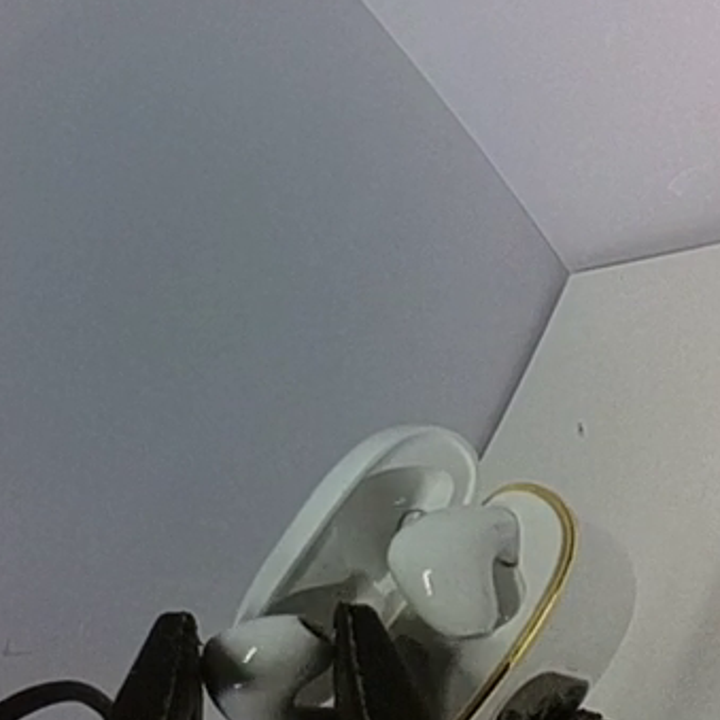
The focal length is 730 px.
The open white case @ 343,515, relative to the gripper: left side or right side?
Answer: Right.
Compute the up-down displacement of the open white case @ 343,515 from the gripper's pointing axis in the gripper's frame. I need it in m.
Answer: 0.01 m up.
Please tell me the depth of the open white case @ 343,515 as seen from the camera. I need it in m.
Answer: Approx. 0.10 m.
